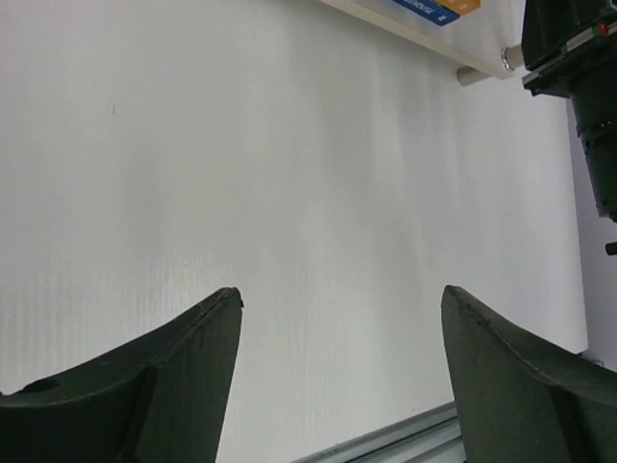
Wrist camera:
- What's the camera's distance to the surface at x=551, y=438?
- 2.7 inches
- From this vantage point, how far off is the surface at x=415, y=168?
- 20.5 inches
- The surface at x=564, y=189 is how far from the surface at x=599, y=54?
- 19.8 inches
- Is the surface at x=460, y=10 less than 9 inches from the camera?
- no
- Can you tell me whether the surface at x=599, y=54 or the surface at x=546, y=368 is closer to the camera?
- the surface at x=546, y=368
